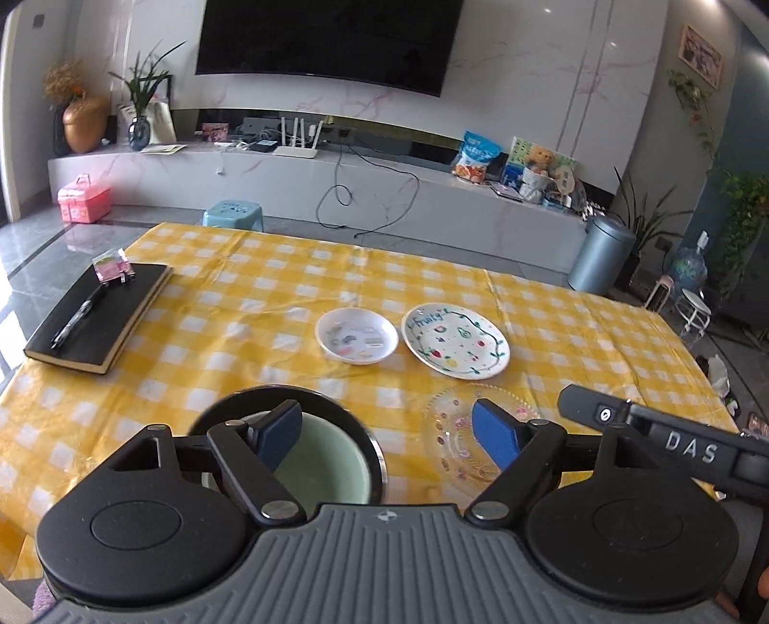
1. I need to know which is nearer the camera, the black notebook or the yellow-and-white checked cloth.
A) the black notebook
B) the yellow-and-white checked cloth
A
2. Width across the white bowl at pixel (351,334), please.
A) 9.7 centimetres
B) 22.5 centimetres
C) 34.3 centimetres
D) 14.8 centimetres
A
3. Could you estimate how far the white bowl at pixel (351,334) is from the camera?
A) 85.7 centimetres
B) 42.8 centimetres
B
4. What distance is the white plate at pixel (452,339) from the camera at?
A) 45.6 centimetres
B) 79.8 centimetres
A
